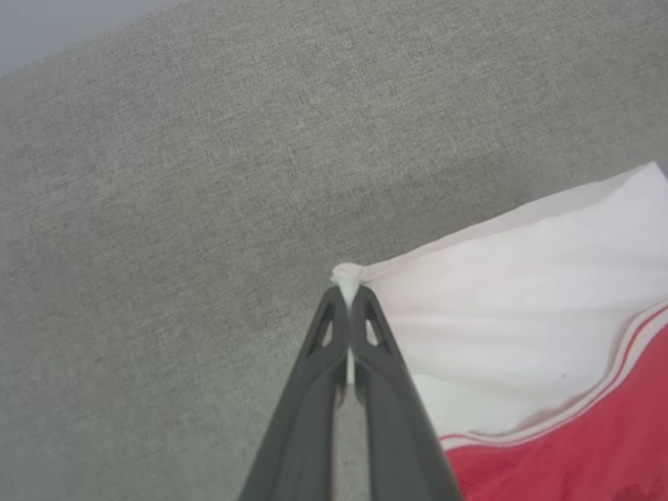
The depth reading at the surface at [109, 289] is 207 millimeters.
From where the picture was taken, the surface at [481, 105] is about 209 millimeters away.
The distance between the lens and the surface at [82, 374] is 204 millimeters.
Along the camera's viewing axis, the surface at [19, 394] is 206 millimeters out.
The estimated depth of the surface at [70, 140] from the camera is 219 millimeters.
